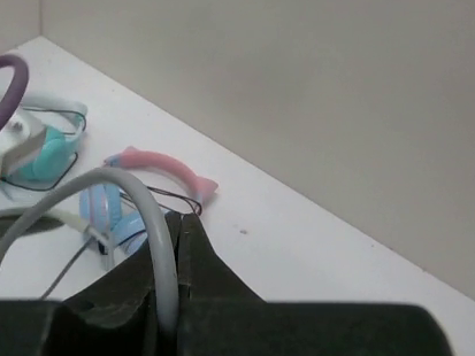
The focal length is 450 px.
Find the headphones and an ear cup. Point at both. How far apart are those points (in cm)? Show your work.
Headphones: pixel (59, 151), depth ≈ 66.0 cm
Ear cup: pixel (100, 202), depth ≈ 60.2 cm
Offset in the image plane ≈ 10.2 cm
Depth offset = 66.0 - 60.2 = 5.8 cm
Total distance = √(offset in the image plane² + depth offset²) = √(10.2² + 5.8²) = 11.7 cm
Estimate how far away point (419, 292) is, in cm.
72.2
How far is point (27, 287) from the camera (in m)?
0.574
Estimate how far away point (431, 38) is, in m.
0.550
